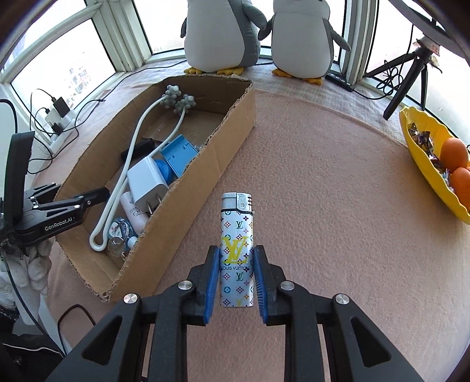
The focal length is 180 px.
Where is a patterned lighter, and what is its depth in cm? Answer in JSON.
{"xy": [237, 283], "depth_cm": 10.9}
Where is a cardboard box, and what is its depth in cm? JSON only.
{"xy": [208, 124], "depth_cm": 23.0}
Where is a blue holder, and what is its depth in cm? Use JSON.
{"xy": [178, 153], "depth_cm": 20.3}
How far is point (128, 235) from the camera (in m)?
0.155
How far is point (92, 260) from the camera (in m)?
0.137
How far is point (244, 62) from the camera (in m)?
0.293
